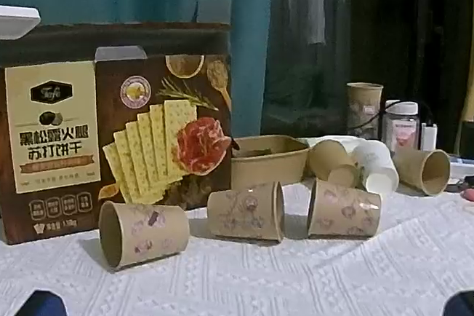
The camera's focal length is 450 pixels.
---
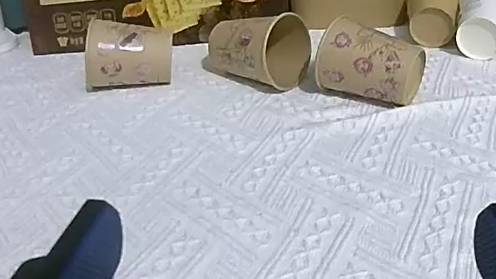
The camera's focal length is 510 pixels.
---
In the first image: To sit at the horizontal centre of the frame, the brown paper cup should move right.
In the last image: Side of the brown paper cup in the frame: right.
